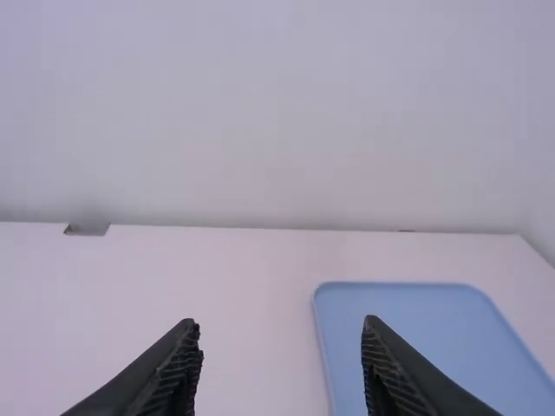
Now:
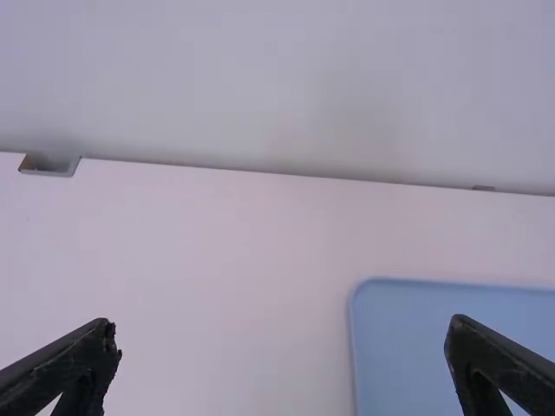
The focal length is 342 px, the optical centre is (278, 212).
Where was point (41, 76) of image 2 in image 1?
[93, 167]
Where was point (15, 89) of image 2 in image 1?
[73, 177]
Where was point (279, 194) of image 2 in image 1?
[256, 239]
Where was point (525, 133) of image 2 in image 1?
[415, 184]
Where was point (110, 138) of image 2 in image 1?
[132, 210]
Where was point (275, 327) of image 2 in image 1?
[259, 317]
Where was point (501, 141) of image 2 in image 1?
[403, 192]
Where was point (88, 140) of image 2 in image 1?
[115, 213]
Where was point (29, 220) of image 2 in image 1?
[73, 263]
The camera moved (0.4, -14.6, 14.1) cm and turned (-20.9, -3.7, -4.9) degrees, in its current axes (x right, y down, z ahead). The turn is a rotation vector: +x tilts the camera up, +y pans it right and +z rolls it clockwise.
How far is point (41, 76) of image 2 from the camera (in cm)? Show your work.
In image 1: (93, 167)
Lens distortion: small
With the camera's turn undone = (93, 167) rotated by (20.9, 3.7, 4.9) degrees = (109, 14)
Parallax in x = 109 - 41 = 68 px
Pixels from centre = 109 - 278 = -169 px
Depth = (focal length × move right - pixels from centre × move ahead) / parallax = (342 × 0.4 - (-169) × 14.1) / 68 = (136.8 - (-2382.9)) / 68 = 2519.7 / 68 = 37.1 cm
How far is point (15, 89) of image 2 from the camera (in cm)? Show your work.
In image 1: (73, 177)
Lens distortion: small
With the camera's turn undone = (73, 177) rotated by (20.9, 3.7, 4.9) degrees = (89, 25)
Parallax in x = 89 - 15 = 74 px
Pixels from centre = 89 - 278 = -189 px
Depth = (focal length × move right - pixels from centre × move ahead) / parallax = (342 × 0.4 - (-189) × 14.1) / 74 = (136.8 - (-2664.9)) / 74 = 2801.7 / 74 = 37.9 cm
